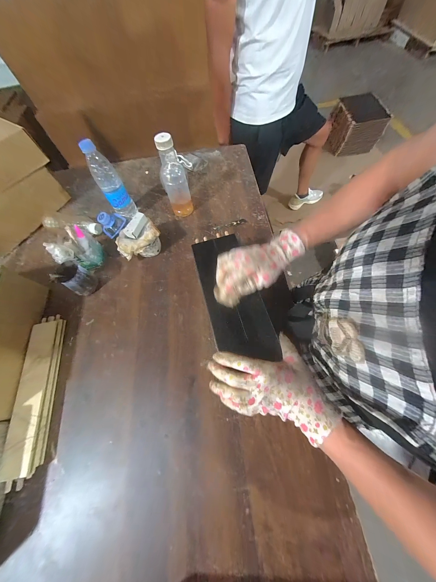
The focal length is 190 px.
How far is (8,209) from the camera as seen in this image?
56.4 centimetres

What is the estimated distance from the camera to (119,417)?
384 millimetres

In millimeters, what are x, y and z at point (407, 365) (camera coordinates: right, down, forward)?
(159, 63, 158)

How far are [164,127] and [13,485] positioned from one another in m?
2.038

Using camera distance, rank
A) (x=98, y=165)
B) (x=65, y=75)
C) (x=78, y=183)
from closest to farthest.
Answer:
(x=98, y=165), (x=78, y=183), (x=65, y=75)

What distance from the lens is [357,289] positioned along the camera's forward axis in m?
0.204

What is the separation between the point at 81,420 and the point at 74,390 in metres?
0.062

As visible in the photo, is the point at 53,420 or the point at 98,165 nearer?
the point at 53,420

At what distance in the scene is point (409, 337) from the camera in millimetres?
158

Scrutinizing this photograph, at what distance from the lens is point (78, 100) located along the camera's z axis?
4.161ft

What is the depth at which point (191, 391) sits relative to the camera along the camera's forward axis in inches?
15.50

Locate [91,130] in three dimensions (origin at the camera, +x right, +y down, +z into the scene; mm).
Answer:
(-970, -1224, 1442)

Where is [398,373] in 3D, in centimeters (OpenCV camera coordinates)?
(15.8, 7.3, 16.5)

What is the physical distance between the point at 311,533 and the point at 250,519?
96mm

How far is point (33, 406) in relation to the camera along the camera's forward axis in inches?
14.72

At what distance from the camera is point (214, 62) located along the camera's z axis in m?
0.767

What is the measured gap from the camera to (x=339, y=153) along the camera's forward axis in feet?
4.852

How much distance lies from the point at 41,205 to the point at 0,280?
1.059 ft

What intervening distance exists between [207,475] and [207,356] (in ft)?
0.655

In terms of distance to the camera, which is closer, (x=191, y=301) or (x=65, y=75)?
(x=191, y=301)

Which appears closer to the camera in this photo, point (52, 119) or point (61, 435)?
point (61, 435)

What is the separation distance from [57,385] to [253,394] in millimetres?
425

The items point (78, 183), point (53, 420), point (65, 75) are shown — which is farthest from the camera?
point (65, 75)
